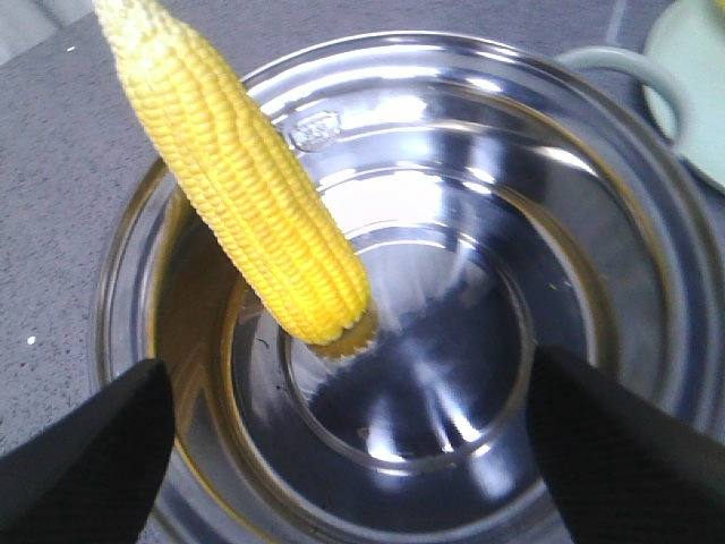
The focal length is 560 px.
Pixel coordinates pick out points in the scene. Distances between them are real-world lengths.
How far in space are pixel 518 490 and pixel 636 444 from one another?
0.162 m

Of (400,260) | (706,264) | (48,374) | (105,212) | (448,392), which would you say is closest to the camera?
(706,264)

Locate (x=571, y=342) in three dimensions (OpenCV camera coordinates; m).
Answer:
(0.108, 0.045, 0.271)

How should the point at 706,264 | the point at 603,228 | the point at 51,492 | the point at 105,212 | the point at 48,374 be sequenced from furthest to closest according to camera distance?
1. the point at 105,212
2. the point at 48,374
3. the point at 603,228
4. the point at 706,264
5. the point at 51,492

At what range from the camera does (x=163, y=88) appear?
20.8cm

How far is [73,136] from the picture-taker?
1.459ft

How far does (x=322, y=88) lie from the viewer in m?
0.262

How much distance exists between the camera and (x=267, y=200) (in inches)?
9.31

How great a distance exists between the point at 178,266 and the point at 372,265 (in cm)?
11.5

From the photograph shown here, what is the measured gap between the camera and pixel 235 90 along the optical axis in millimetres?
221

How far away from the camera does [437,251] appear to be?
1.062ft

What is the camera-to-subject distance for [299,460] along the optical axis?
0.866ft

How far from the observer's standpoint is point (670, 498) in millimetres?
70

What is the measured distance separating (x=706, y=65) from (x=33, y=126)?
497mm

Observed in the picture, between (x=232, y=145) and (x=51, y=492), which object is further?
(x=232, y=145)

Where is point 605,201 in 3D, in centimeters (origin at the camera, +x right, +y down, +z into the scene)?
(10.9, -2.1, 23.6)

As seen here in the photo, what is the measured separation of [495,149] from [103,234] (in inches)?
11.02

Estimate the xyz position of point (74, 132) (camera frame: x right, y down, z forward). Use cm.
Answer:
(-21.7, -9.4, 44.6)

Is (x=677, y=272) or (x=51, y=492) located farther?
(x=677, y=272)

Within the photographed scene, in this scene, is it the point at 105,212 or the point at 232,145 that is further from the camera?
the point at 105,212

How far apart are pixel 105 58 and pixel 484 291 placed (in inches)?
14.42

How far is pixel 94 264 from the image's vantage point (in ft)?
1.287

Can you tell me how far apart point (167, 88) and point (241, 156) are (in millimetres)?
37
